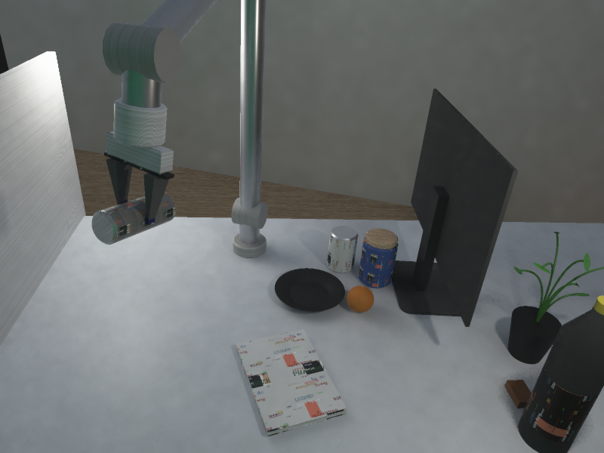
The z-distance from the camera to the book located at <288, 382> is 0.92 meters.
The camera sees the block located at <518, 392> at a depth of 0.93 meters.
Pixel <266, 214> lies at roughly 1.30 meters from the camera.
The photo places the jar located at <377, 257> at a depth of 1.17 meters.
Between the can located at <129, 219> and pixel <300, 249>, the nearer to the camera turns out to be the can located at <129, 219>.
